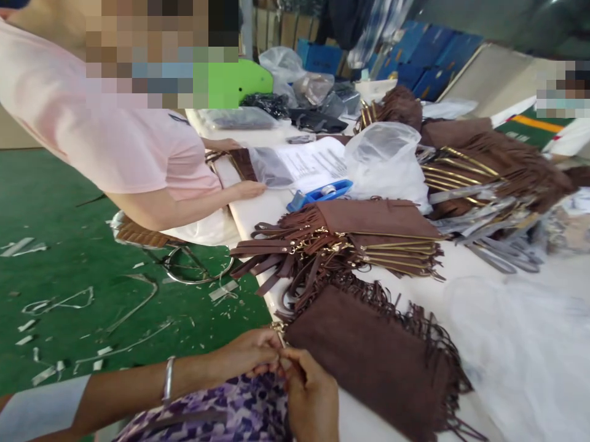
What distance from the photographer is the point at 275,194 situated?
25.41 inches

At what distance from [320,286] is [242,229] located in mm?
284

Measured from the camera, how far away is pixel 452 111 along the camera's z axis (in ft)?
3.435

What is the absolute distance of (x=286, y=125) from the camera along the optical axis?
106.6 cm

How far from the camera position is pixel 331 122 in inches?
41.84

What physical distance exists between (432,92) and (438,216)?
369.7 centimetres

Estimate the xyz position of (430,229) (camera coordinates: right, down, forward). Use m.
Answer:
(0.338, 0.028, 0.479)

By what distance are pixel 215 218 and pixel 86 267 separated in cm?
111.2

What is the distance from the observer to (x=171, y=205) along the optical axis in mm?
389

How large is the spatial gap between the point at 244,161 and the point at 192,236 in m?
0.394

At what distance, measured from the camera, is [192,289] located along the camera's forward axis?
42.48 inches

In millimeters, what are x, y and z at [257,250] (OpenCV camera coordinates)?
(-90, 93, 456)

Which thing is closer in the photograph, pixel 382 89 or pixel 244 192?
pixel 244 192

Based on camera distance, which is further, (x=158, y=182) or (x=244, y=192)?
(x=244, y=192)

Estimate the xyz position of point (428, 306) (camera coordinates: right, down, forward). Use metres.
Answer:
(0.318, 0.270, 0.452)

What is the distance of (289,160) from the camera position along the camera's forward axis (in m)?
0.780

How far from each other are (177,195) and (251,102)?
0.932m

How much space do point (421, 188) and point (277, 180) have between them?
45.8 centimetres

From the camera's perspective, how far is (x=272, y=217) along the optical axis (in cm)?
56.7

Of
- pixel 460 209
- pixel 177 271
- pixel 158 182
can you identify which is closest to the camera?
pixel 158 182

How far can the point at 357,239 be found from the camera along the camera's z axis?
409mm

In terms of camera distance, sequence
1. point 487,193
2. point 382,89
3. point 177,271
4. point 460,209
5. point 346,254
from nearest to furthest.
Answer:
1. point 346,254
2. point 487,193
3. point 460,209
4. point 177,271
5. point 382,89

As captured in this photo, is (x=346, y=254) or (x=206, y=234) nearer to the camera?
(x=346, y=254)
